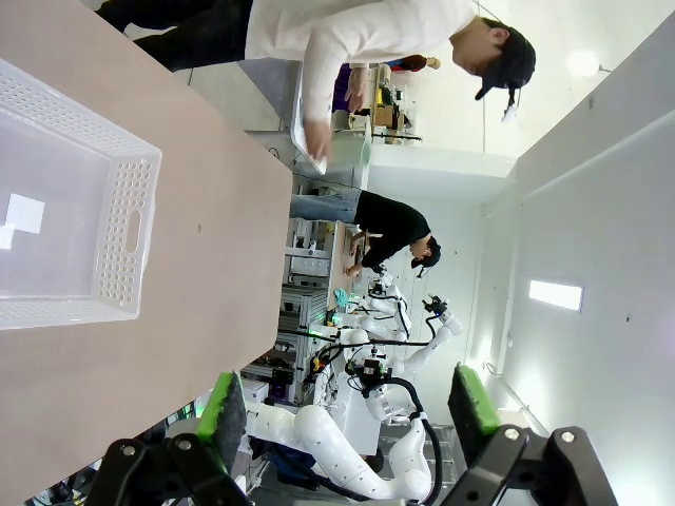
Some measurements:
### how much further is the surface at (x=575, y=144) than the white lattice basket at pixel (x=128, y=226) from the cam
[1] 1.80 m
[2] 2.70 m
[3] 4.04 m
[1]

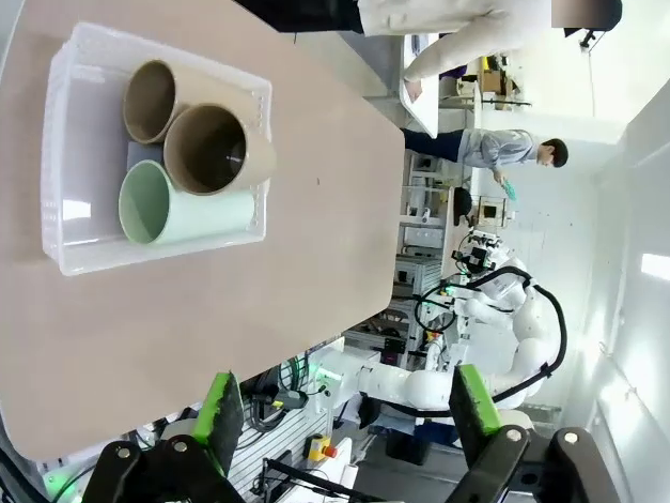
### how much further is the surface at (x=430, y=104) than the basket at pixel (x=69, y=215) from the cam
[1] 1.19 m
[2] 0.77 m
[1]

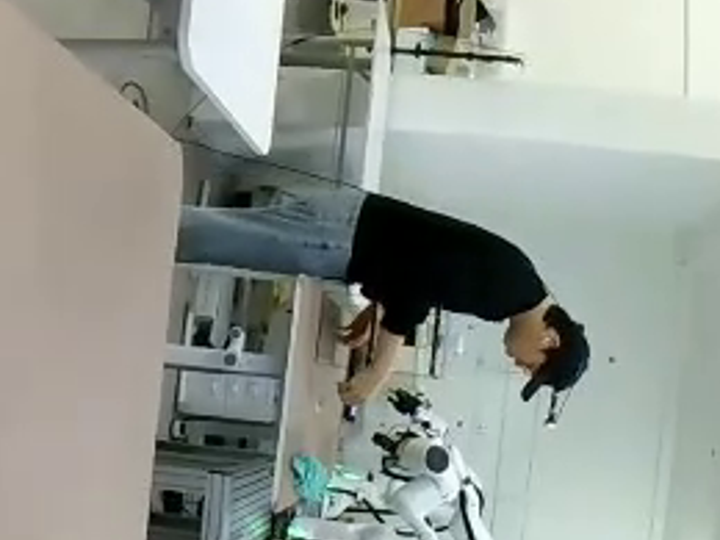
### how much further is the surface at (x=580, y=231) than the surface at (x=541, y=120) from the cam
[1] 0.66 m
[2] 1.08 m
[1]

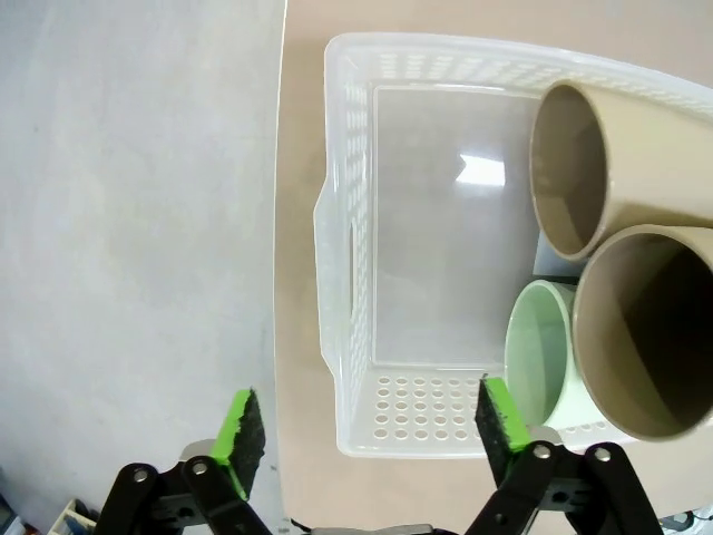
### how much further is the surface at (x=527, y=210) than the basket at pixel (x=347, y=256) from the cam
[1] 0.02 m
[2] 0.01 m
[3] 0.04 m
[3]

